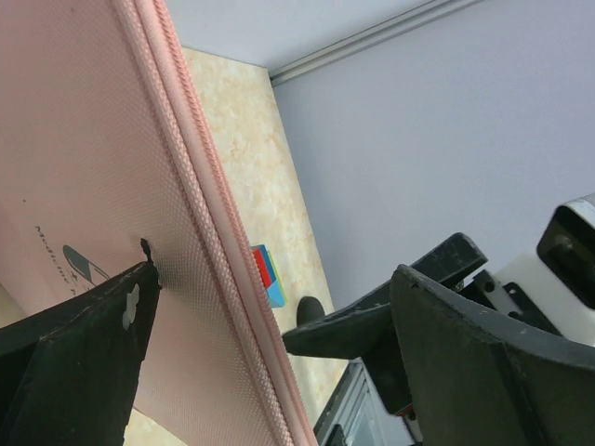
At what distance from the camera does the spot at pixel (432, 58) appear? 820 millimeters
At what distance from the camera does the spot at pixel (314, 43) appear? 825 millimeters
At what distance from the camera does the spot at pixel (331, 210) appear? 969 millimeters
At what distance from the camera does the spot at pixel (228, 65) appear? 734 millimeters
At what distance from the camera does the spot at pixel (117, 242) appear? 148 millimeters
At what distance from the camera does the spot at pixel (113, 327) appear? 106 millimeters
